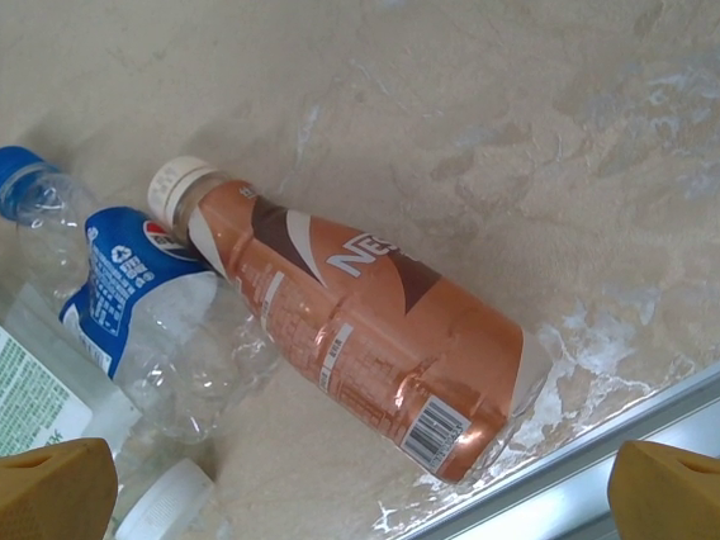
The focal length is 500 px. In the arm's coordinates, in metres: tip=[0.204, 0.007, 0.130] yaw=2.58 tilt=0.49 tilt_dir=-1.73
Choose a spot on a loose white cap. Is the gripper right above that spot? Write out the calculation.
Loose white cap: at (159, 508)
Going straight down, the gripper lands at: (403, 392)
Error right in the picture ≈ -0.101 m
Error up in the picture ≈ -0.058 m
Picture right, in the arm's axes = (cos(yaw), sin(yaw)) = (cos(2.58), sin(2.58)) = (-0.846, 0.533)
Picture up, in the arm's axes = (-sin(yaw), cos(yaw)) = (-0.533, -0.846)
Move = error right * picture right + error up * picture up = -0.101 * (-0.846, 0.533) + (-0.058) * (-0.533, -0.846) = (0.116, -0.005) m
New position = tip + move = (0.204, 0.007) + (0.116, -0.005) = (0.320, 0.002) m
Length of the move = sqrt(0.116^2 + (-0.005)^2) = 0.116 m
Lined up (within 0.02 m)? 0.116 >= 0.02, so no
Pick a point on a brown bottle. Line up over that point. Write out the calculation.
Brown bottle: at (361, 350)
Going straight down, the gripper lands at: (403, 392)
Error right in the picture ≈ -0.013 m
Error up in the picture ≈ 0.012 m
Picture right, in the arm's axes = (cos(yaw), sin(yaw)) = (cos(2.58), sin(2.58)) = (-0.846, 0.533)
Picture up, in the arm's axes = (-sin(yaw), cos(yaw)) = (-0.533, -0.846)
Move = error right * picture right + error up * picture up = -0.013 * (-0.846, 0.533) + 0.012 * (-0.533, -0.846) = (0.005, -0.017) m
New position = tip + move = (0.204, 0.007) + (0.005, -0.017) = (0.209, -0.010) m
Length of the move = sqrt(0.005^2 + (-0.017)^2) = 0.018 m
Already lined up (within 0.02 m)? 0.018 < 0.02, so yes
